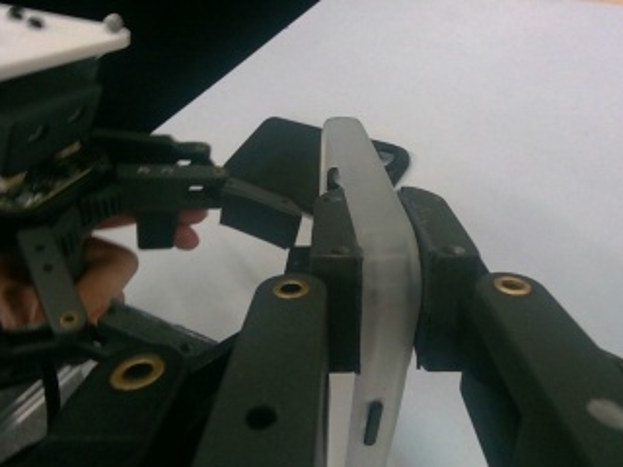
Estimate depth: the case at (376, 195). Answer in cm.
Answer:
The case at (376, 195) sits about 10.3 cm away.
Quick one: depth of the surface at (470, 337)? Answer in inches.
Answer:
2.9 in from the camera.
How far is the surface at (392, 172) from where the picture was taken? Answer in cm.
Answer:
That's 30.2 cm.
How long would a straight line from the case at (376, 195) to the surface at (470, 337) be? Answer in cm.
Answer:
That's roughly 4.2 cm.
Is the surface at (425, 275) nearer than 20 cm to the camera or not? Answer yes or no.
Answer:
yes
